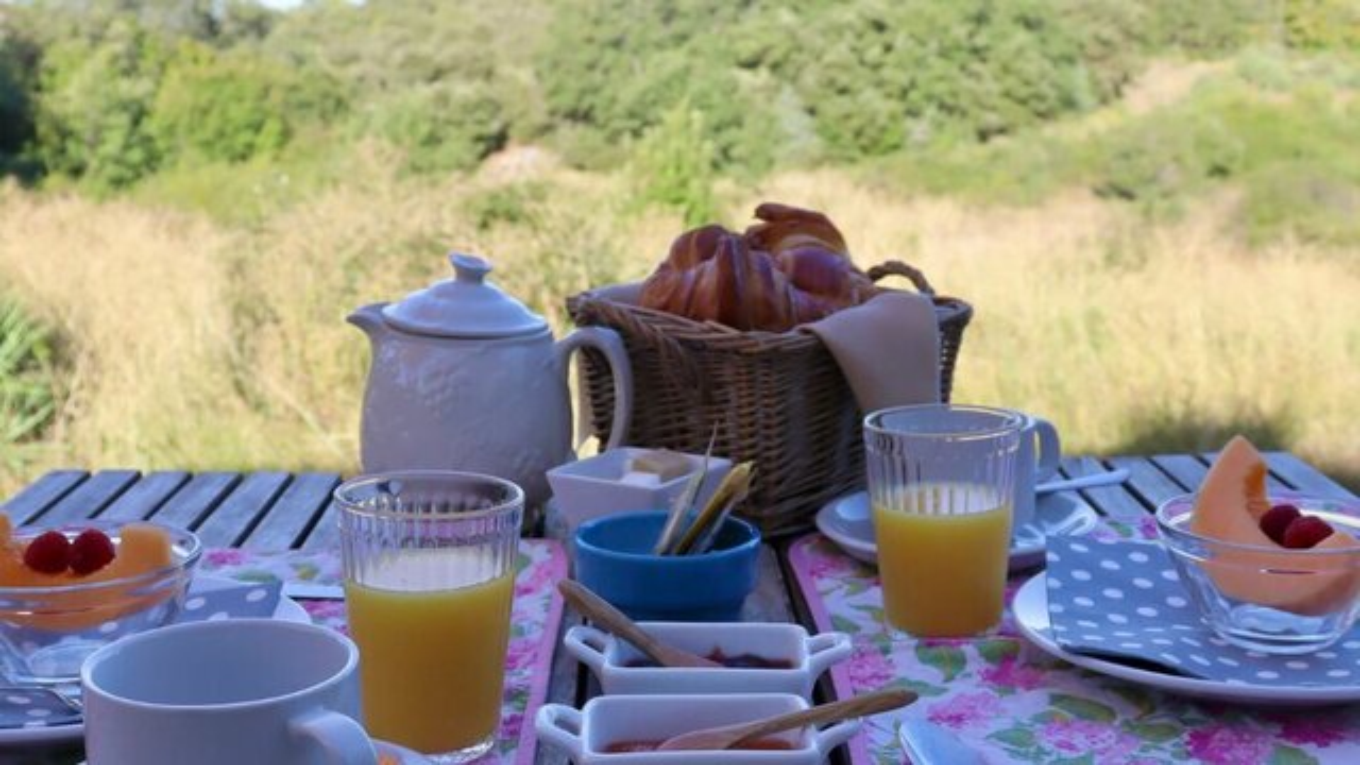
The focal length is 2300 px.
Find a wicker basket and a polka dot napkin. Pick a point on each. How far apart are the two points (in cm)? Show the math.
Wicker basket: at (751, 398), depth ≈ 146.3 cm
Polka dot napkin: at (1165, 619), depth ≈ 124.2 cm
Difference in the image plane ≈ 24.6 cm
Depth difference = 146.3 − 124.2 = 22.1 cm
Total distance = √(difference in the image plane² + depth difference²) = √(24.6² + 22.1²) = 33.1 cm
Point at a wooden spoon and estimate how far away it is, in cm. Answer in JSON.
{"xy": [787, 721], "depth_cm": 102.2}
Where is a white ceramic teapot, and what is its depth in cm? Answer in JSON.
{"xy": [474, 383], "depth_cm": 144.0}
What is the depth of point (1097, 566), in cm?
130.2
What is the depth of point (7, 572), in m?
1.158
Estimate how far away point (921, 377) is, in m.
1.482
